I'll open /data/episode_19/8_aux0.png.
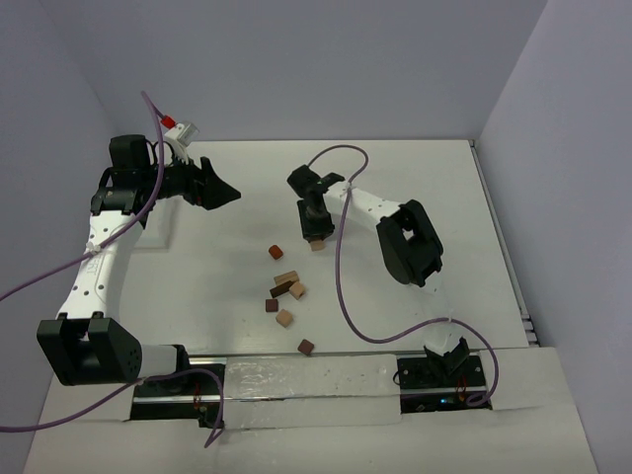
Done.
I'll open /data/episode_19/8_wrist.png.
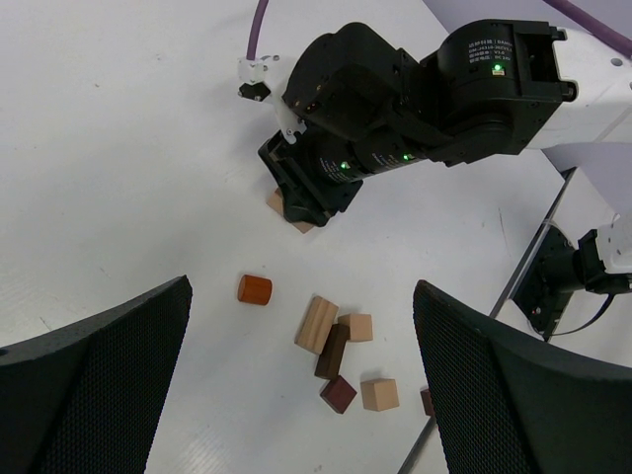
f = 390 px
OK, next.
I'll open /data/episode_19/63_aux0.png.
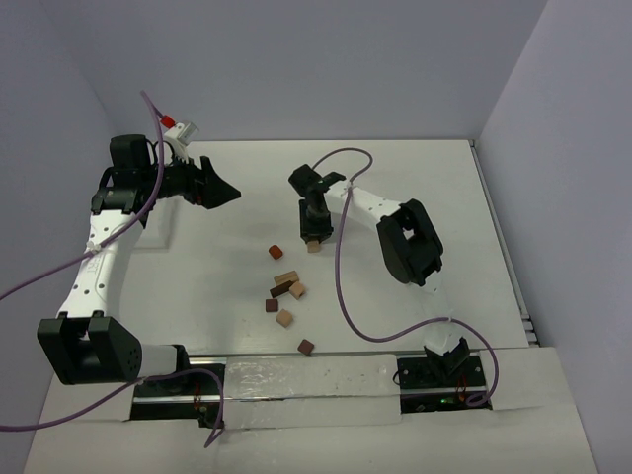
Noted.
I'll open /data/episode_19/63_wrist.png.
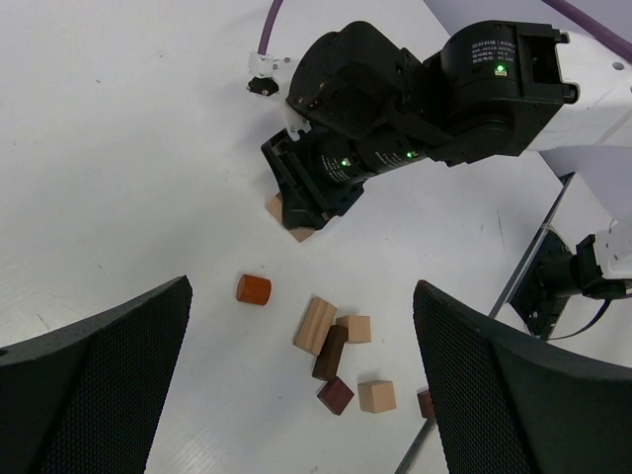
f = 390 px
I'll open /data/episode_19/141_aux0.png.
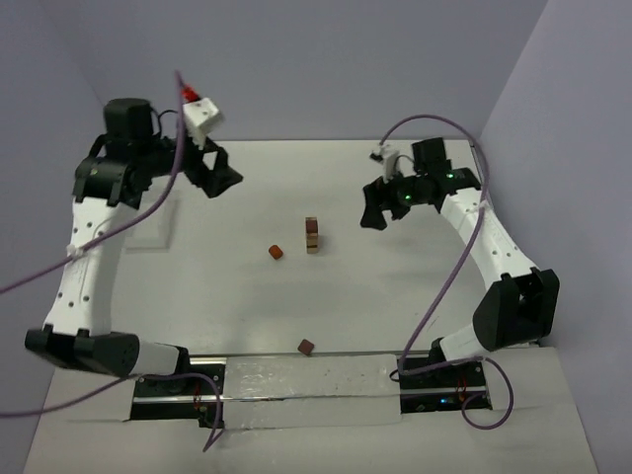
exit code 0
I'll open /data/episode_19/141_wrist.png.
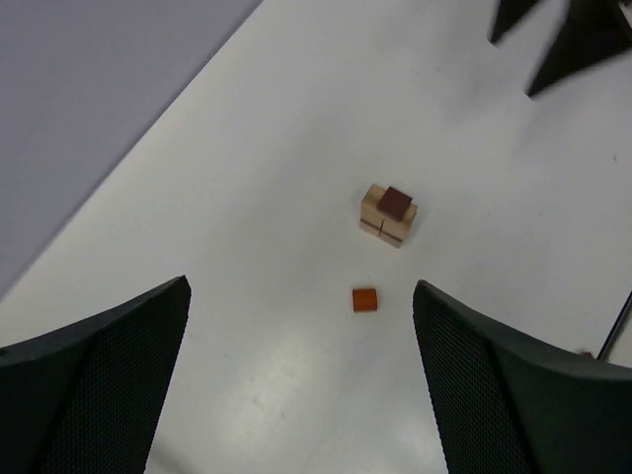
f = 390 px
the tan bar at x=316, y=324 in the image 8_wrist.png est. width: 0.03 m
